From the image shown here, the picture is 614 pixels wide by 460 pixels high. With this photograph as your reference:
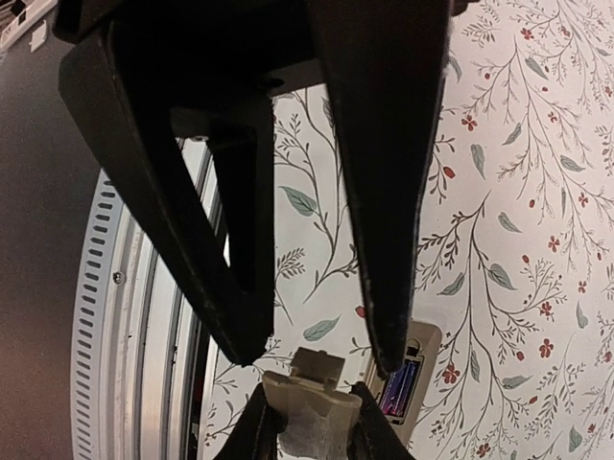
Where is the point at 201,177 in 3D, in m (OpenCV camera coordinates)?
(-0.089, -0.042, 0.261)

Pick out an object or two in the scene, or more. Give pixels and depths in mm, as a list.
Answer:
- grey-tan battery cover (310,414): 70 mm

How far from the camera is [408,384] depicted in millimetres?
208

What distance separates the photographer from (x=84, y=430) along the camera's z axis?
23.1 cm

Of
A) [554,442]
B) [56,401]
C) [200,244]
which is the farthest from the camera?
[56,401]

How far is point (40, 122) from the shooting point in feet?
0.94

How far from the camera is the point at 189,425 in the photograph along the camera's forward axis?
23.5 cm

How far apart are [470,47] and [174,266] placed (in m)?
0.34

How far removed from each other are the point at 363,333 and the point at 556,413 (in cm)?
21.4

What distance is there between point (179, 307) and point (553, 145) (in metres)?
0.37

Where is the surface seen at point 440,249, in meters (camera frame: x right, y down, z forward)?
(0.103, 0.017, 0.241)

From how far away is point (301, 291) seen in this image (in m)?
0.24

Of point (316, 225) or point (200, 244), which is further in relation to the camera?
point (316, 225)

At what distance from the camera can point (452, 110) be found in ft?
0.84

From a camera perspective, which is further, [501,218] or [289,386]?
[501,218]

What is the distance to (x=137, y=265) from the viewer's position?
0.828ft

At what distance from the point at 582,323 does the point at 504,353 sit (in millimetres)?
94

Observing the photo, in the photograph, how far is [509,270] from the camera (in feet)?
0.77
